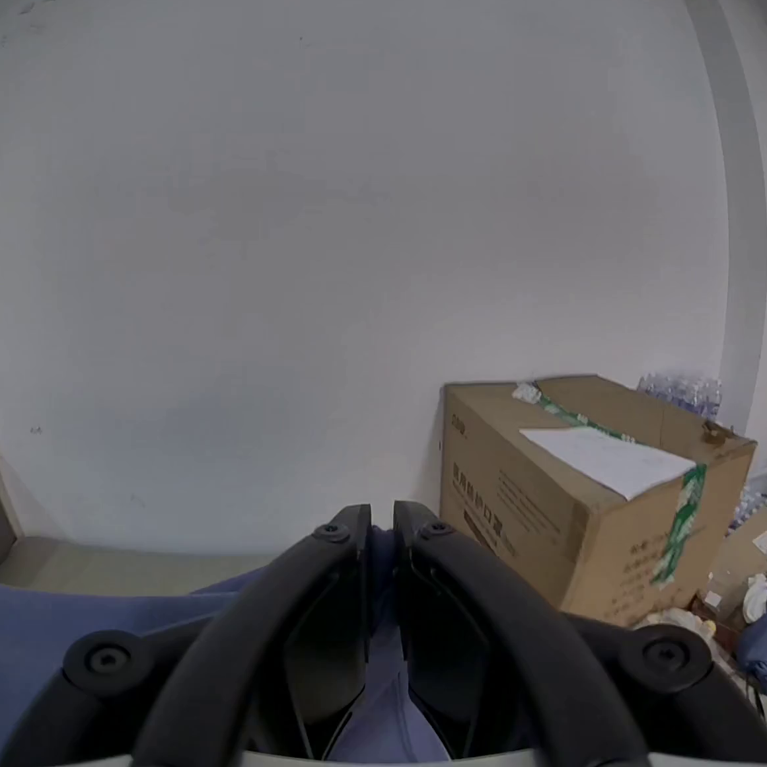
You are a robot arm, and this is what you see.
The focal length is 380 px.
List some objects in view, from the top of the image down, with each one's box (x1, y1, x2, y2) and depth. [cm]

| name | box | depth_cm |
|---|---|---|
| large cardboard box | [441, 376, 755, 625] | 44.7 |
| white paper sheet | [521, 427, 694, 499] | 51.4 |

